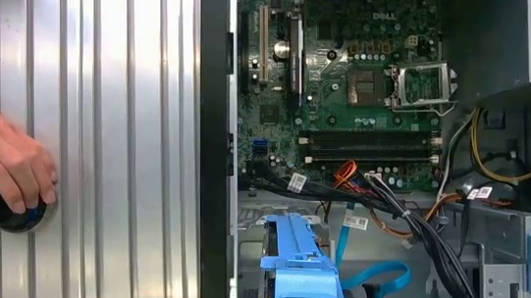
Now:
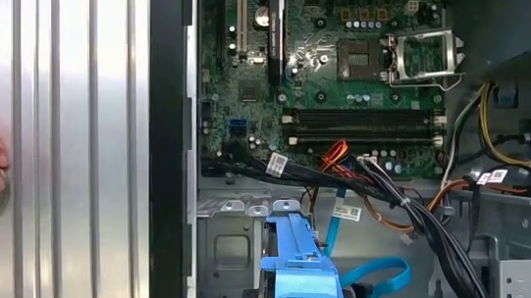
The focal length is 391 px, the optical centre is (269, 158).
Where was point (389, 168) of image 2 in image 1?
[391, 182]
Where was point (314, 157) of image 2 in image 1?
[327, 173]
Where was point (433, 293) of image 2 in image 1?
[430, 292]
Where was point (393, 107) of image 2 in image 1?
[395, 129]
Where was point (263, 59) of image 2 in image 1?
[282, 87]
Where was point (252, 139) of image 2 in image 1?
[273, 158]
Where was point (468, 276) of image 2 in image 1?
[459, 277]
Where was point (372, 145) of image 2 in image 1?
[377, 163]
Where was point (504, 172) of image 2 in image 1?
[490, 189]
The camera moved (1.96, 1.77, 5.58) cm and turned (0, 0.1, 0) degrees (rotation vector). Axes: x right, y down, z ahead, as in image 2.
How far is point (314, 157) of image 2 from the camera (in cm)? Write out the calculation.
Same point in image 1: (327, 173)
Lens distortion: small
Corrected for the turn = (327, 173) rotated by (0, -0.1, 0) degrees = (326, 173)
Shift in y = 173 - 157 = 16 px
Pixels from centre = 173 - 158 = 15 px
Depth = (focal length * move down - pixels from centre * move ahead) / shift = (391 * 1.77 - 15 * 5.58) / 16 = (692.07 - 83.7) / 16 = 608.37 / 16 = 38.0 cm
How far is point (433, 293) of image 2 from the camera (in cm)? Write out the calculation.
Same point in image 1: (430, 292)
Lens distortion: small
Corrected for the turn = (430, 292) rotated by (0, -0.1, 0) degrees = (429, 292)
Shift in x = 429 - 433 = -4 px, too small to triangulate
Estimated depth ≈ 34.8 cm
